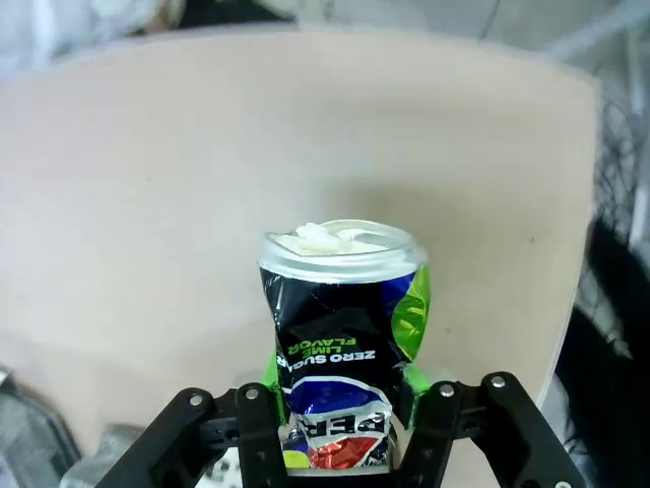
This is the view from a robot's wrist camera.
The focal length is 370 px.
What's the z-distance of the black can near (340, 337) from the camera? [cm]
11.0
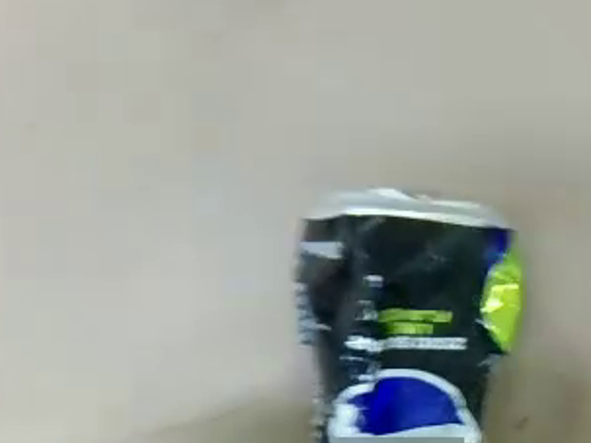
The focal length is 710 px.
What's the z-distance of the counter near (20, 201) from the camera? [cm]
24.4
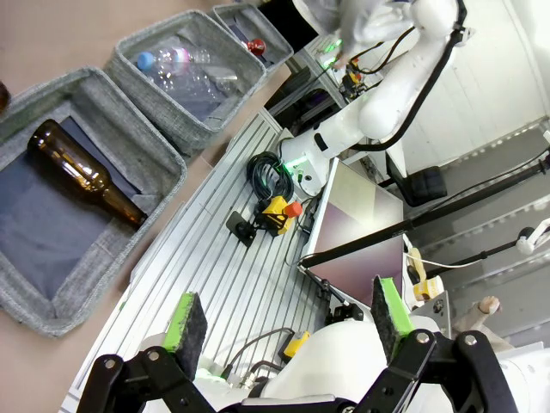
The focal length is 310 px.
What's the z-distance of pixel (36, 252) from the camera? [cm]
28.0
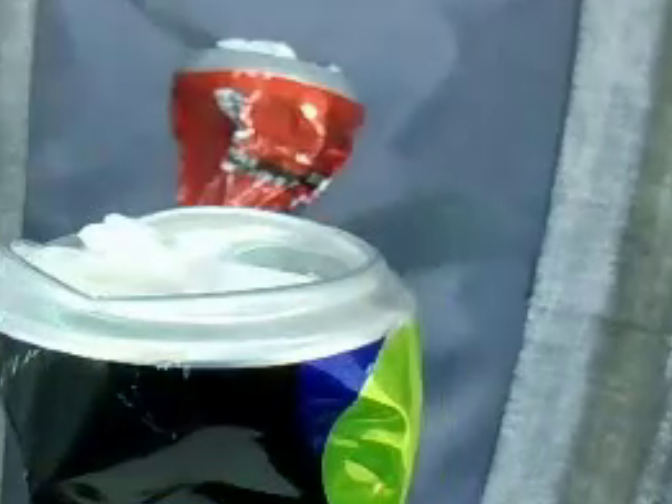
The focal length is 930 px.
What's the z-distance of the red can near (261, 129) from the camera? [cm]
21.7
